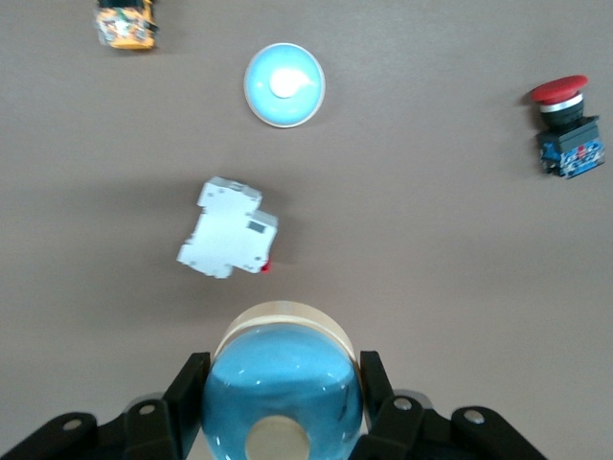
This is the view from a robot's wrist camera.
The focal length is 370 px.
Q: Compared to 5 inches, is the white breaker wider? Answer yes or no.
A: No.
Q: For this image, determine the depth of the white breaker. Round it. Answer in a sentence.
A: From where the picture was taken, the white breaker is about 12 inches away.
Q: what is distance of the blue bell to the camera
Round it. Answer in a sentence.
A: From where the picture was taken, the blue bell is about 5 inches away.
